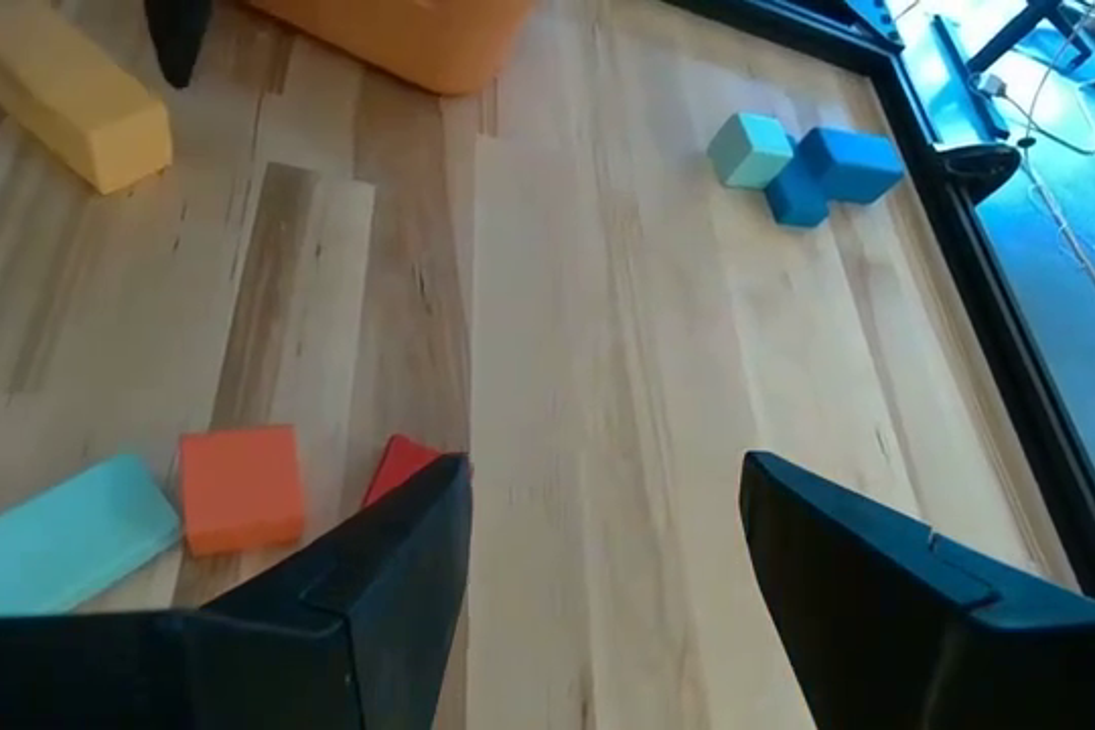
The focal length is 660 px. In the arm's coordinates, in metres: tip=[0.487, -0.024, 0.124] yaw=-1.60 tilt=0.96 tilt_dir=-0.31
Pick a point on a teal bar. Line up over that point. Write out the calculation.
Teal bar: at (31, 546)
Spot straight below the gripper: (441, 619)
Offset right in the picture: about -0.113 m
Offset up in the picture: about 0.008 m
Picture right, in the arm's axes = (cos(yaw), sin(yaw)) = (cos(-1.60), sin(-1.60)) = (-0.029, -1.000)
Picture up, in the arm's axes = (-sin(yaw), cos(yaw)) = (1.000, -0.029)
Move = offset right * picture right + offset up * picture up = -0.113 * (-0.029, -1.000) + 0.008 * (1.000, -0.029) = (0.011, 0.113) m
New position = tip + move = (0.487, -0.024) + (0.011, 0.113) = (0.498, 0.089) m
Distance to move = sqrt(0.011^2 + 0.113^2) = 0.114 m
Lined up to begin with (within 0.02 m)? 0.114 >= 0.02, so no
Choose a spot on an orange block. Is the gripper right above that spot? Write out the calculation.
Orange block: at (240, 487)
Spot straight below the gripper: (441, 619)
Offset right in the picture: about -0.066 m
Offset up in the picture: about 0.026 m
Picture right, in the arm's axes = (cos(yaw), sin(yaw)) = (cos(-1.60), sin(-1.60)) = (-0.029, -1.000)
Picture up, in the arm's axes = (-sin(yaw), cos(yaw)) = (1.000, -0.029)
Move = offset right * picture right + offset up * picture up = -0.066 * (-0.029, -1.000) + 0.026 * (1.000, -0.029) = (0.028, 0.065) m
New position = tip + move = (0.487, -0.024) + (0.028, 0.065) = (0.515, 0.041) m
Distance to move = sqrt(0.028^2 + 0.065^2) = 0.071 m
Lined up (within 0.02 m)? 0.071 >= 0.02, so no
